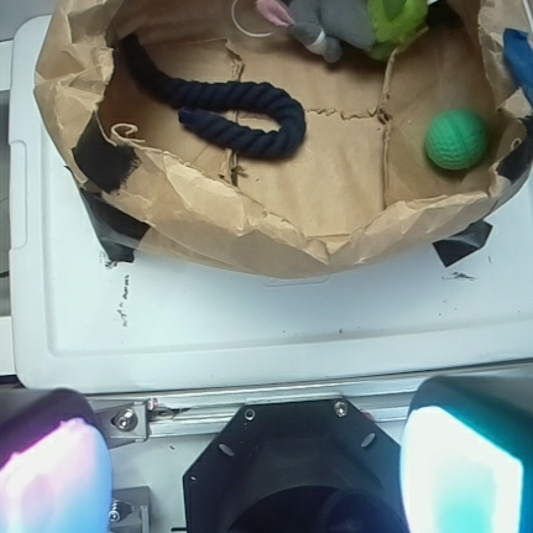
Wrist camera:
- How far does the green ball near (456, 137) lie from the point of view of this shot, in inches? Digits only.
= 10.0
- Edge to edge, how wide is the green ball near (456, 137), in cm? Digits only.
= 3.8
